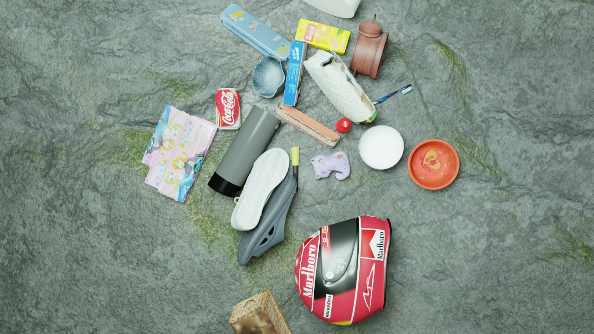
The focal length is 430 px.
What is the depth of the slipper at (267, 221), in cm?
111.8
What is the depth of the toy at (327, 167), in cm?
112.4
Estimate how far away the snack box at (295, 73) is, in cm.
107.1
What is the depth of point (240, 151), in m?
1.070
